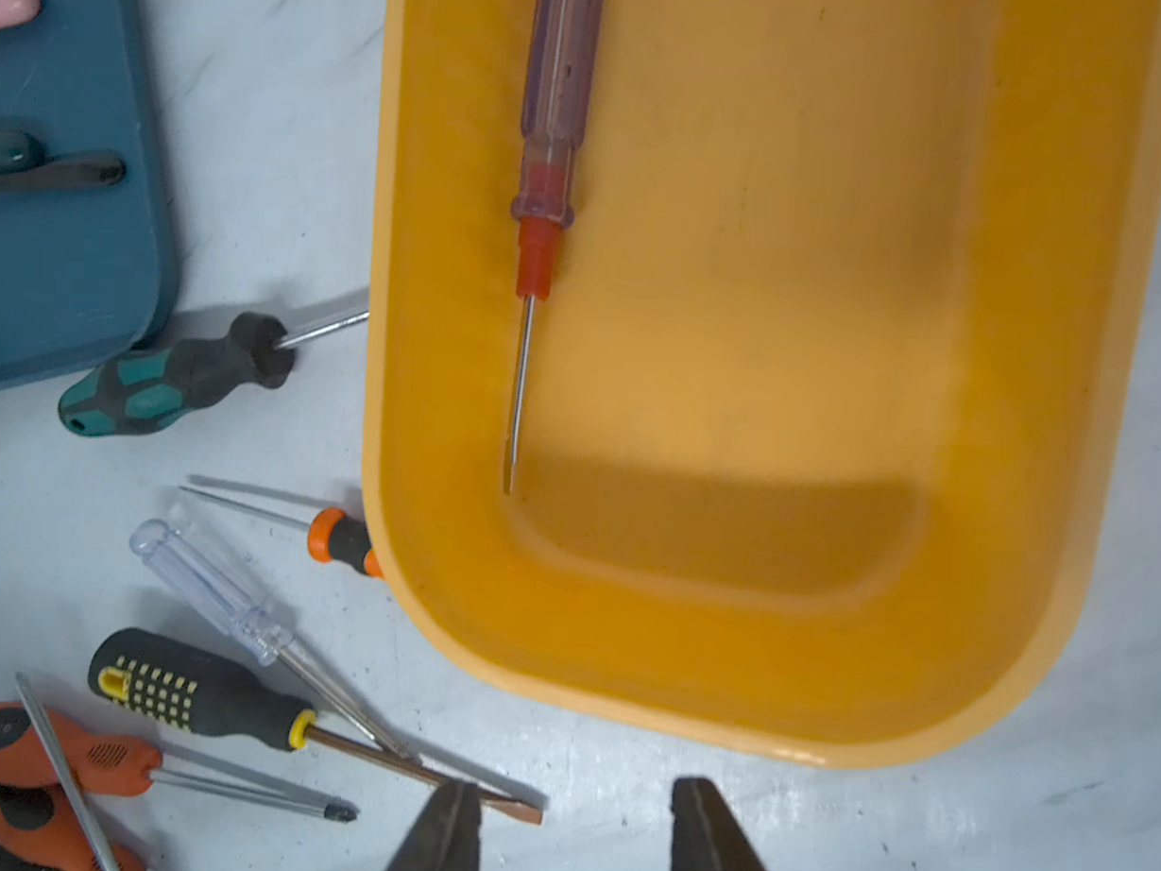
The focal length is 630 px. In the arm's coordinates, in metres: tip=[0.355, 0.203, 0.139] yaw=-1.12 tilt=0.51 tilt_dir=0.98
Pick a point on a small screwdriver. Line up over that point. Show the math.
Small screwdriver: at (135, 395)
Where the gripper would land: (650, 655)
Offset right in the image ≈ -0.197 m
Offset up in the image ≈ 0.065 m
Image right, in the arm's axes = (cos(yaw), sin(yaw)) = (cos(-1.12), sin(-1.12)) = (0.436, -0.900)
Image up, in the arm's axes = (-sin(yaw), cos(yaw)) = (0.900, 0.436)
Move = offset right × image right + offset up × image up = -0.197 × (0.436, -0.900) + 0.065 × (0.900, 0.436) = (-0.027, 0.206) m
New position = tip + move = (0.355, 0.203) + (-0.027, 0.206) = (0.328, 0.409) m
Length of the move = √((-0.027)² + 0.206²) = 0.208 m
Lined up before the move (within 0.02 m)? 0.208 ≥ 0.02, so no
